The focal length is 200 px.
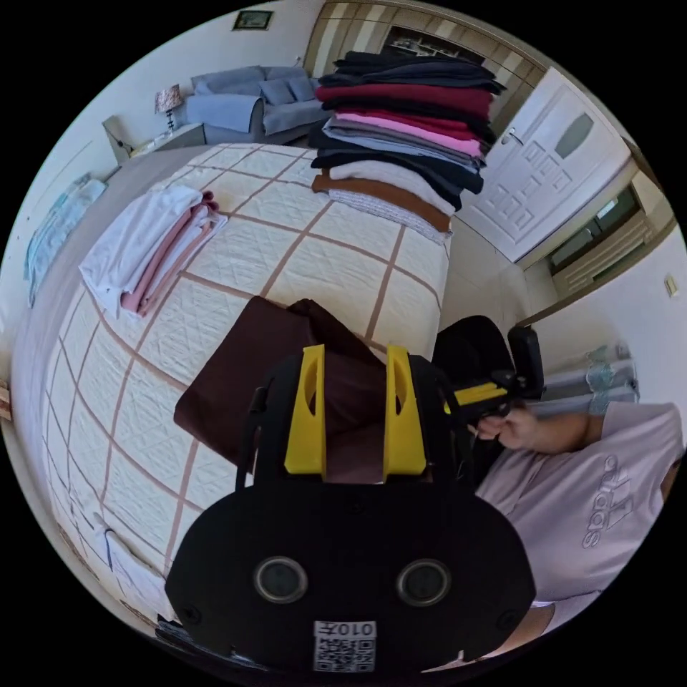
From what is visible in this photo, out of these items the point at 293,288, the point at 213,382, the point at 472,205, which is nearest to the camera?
the point at 213,382

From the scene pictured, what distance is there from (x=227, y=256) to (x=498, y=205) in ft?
7.855

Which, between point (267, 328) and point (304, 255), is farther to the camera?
point (304, 255)

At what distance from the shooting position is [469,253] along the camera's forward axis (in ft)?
5.357

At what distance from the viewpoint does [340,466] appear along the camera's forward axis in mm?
280

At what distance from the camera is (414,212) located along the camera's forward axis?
439 mm

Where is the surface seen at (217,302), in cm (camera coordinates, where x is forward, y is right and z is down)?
(33.6, -25.2, -9.5)

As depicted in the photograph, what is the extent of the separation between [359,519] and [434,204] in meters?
0.586

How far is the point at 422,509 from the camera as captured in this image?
44mm

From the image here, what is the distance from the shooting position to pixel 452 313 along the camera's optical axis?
137.4 cm

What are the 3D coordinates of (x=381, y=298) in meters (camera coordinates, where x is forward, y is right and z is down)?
(0.405, 0.072, -0.109)

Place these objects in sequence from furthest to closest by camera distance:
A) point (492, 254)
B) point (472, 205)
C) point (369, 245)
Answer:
1. point (492, 254)
2. point (472, 205)
3. point (369, 245)

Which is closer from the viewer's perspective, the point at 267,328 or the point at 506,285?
the point at 267,328

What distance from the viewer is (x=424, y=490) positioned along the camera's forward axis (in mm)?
49

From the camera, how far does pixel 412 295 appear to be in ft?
1.402

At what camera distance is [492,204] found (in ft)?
4.489

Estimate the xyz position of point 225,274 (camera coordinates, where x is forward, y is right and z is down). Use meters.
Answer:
(0.355, -0.253, -0.159)

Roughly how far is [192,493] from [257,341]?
0.996 ft

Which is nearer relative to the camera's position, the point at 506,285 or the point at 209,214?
the point at 209,214

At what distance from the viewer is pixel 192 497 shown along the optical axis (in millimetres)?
232

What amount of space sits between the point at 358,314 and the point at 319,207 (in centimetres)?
33.3

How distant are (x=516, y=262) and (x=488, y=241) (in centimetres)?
49.3

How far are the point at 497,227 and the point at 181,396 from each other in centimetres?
273.4
